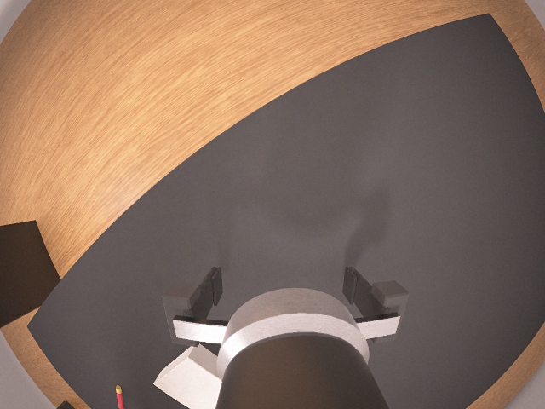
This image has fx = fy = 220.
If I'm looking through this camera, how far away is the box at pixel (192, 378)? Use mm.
approximately 167 millimeters
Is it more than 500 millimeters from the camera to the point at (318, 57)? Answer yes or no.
yes
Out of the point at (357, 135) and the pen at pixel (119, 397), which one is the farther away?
the pen at pixel (119, 397)
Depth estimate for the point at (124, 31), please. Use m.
approximately 0.760 meters
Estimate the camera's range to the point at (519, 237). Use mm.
approximately 172 millimeters
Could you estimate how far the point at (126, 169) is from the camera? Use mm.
approximately 811 millimeters
